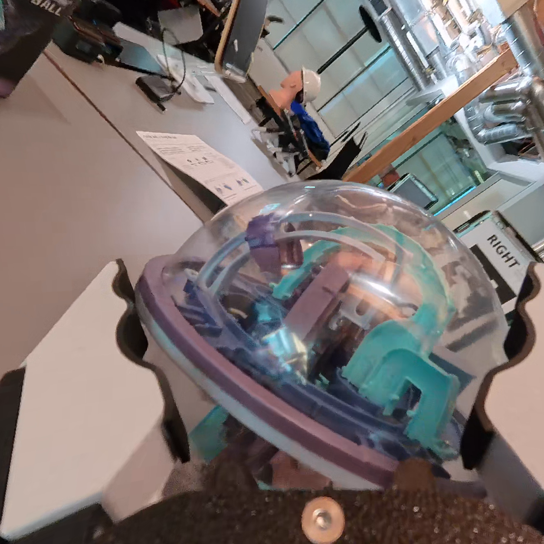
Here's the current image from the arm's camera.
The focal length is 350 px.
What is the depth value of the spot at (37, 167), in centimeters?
48.3 centimeters.

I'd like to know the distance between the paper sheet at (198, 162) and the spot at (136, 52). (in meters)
0.430 meters.

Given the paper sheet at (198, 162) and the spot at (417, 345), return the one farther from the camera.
The paper sheet at (198, 162).

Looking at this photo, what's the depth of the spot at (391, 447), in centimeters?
9.4 centimeters.

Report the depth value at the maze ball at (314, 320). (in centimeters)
11.3 centimeters.

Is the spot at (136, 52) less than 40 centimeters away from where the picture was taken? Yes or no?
No.

